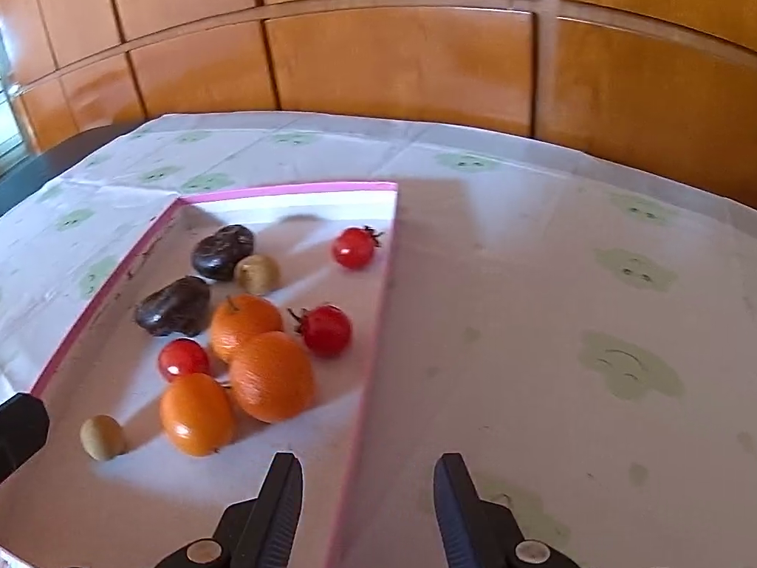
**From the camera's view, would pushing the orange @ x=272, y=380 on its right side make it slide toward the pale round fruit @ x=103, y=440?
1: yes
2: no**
1: yes

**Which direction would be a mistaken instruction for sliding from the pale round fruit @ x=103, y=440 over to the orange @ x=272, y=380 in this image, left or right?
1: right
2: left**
2: left

